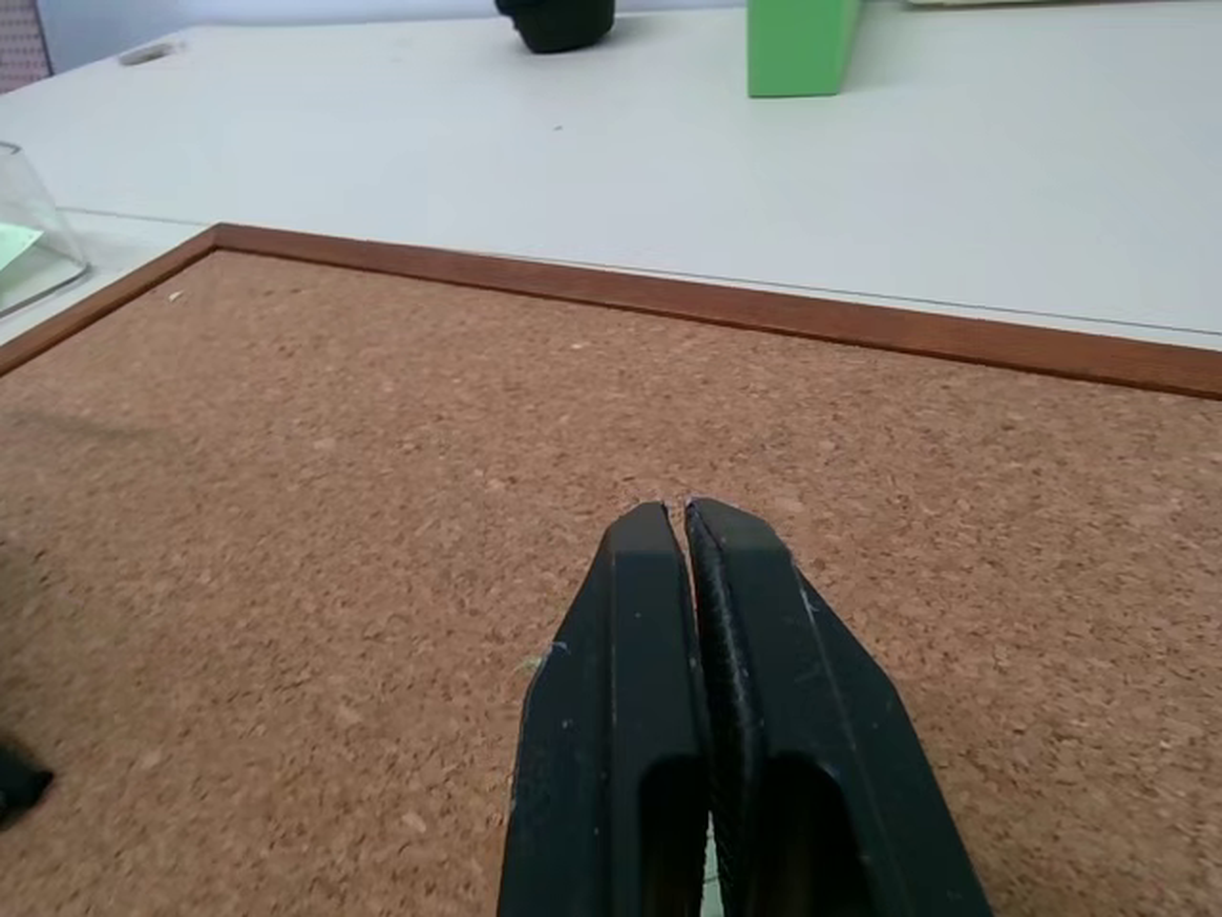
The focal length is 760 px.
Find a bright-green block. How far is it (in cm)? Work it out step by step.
Location: (799, 39)
Opposite edges: (749, 48), (850, 48)
Size in the image = 850 - 749 = 101 px
Physical size ≈ 5.0 cm
Distance = focal length · physical size / size in the image = 760 · 5.0 / 101 = 37.6 cm
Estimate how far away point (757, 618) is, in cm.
7.0
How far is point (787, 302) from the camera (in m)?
0.22
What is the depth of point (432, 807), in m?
0.12
